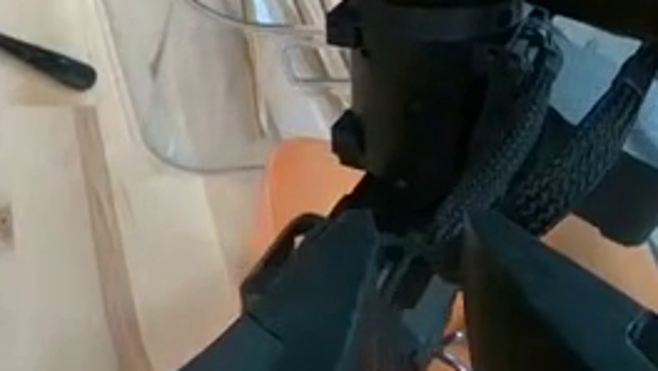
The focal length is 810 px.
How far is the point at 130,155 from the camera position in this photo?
1.301 ft

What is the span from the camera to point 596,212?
0.25m

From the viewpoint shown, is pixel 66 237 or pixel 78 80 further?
pixel 78 80

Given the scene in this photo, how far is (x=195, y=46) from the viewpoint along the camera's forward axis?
0.46 meters

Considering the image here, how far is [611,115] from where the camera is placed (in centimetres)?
21.9

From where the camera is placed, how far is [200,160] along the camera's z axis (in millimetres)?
409

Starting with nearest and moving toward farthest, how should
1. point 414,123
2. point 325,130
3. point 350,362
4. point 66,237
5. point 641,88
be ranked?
point 350,362
point 641,88
point 414,123
point 66,237
point 325,130

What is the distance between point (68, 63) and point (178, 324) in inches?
6.07

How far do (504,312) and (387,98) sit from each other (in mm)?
159

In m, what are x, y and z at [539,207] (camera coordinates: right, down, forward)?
(0.058, 0.006, 0.224)

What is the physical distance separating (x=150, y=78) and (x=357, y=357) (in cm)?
38.0

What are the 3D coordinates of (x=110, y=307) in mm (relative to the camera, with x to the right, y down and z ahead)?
(-89, 50, 343)

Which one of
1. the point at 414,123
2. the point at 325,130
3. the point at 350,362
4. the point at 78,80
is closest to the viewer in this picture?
the point at 350,362

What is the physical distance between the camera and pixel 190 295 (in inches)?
14.12

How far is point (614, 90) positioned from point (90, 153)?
0.842ft

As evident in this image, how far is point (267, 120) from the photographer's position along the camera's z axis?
17.40 inches

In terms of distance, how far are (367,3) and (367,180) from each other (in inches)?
2.43

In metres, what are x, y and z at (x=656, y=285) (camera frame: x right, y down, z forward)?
(0.151, 0.046, 0.372)

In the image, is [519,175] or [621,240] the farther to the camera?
[621,240]

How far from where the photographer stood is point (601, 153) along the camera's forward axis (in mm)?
219

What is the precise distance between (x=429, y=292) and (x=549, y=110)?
0.203 feet

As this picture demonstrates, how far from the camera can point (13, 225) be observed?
0.35 meters

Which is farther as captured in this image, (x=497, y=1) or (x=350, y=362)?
(x=497, y=1)
